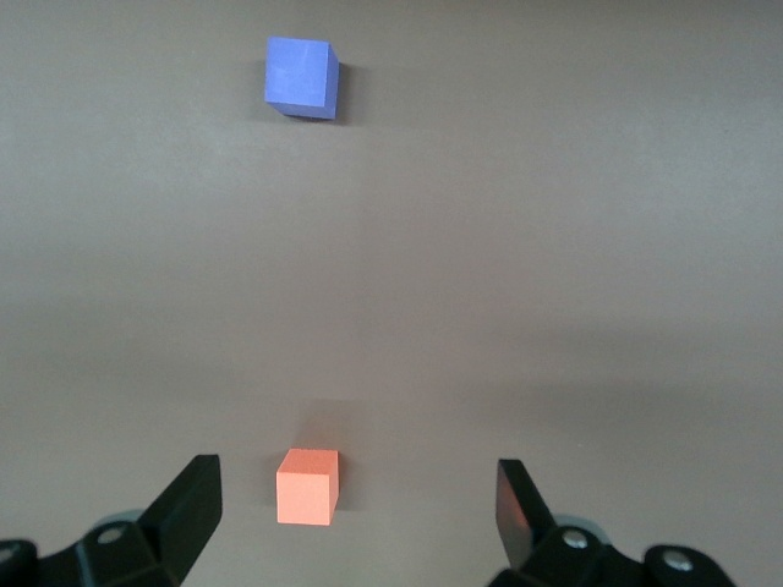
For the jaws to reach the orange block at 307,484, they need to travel 8.4 cm left, 19.5 cm down and 34.8 cm forward.
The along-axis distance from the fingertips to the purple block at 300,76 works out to 31.8 cm.
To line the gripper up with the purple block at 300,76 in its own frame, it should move 7.7 cm left and 23.5 cm up.
